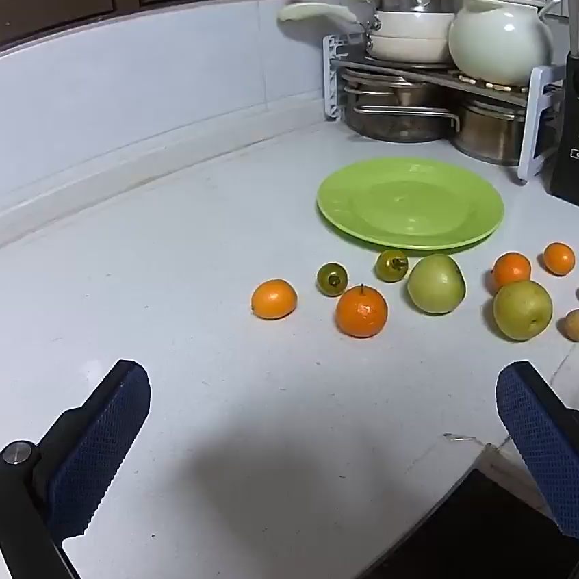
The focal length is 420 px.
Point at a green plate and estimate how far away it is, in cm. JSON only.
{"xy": [458, 218], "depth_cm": 46.5}
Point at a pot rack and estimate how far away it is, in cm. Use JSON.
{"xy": [434, 76], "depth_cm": 57.2}
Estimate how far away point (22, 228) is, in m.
0.48
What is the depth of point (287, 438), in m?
0.26
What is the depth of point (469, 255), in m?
0.42
